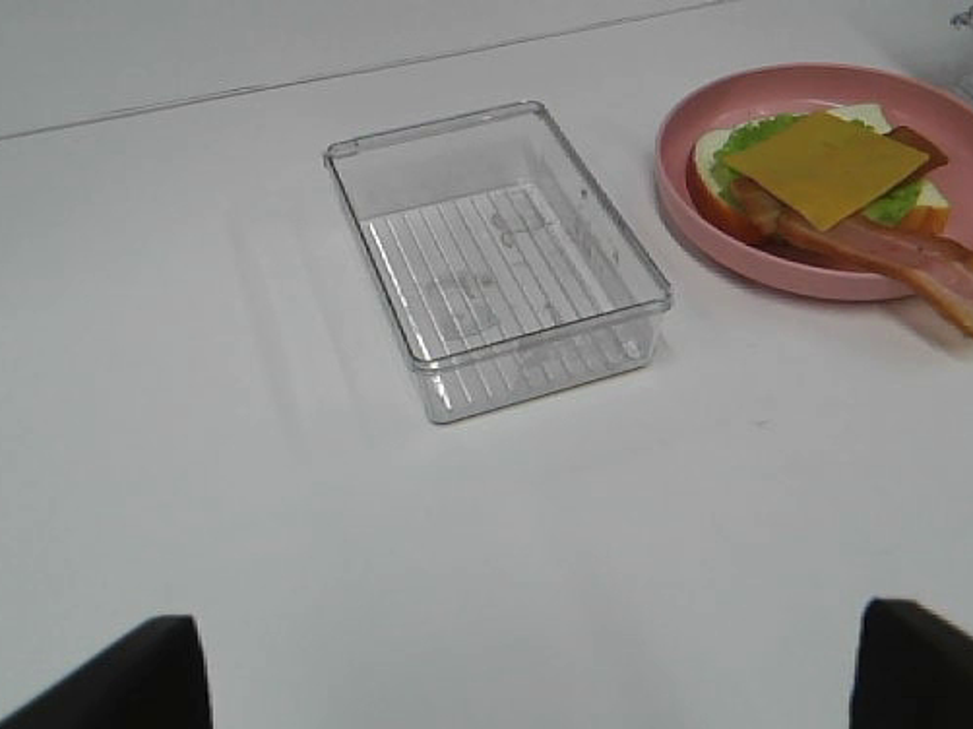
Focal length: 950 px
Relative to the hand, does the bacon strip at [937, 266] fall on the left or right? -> right
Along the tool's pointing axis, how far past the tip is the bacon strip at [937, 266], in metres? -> 0.384
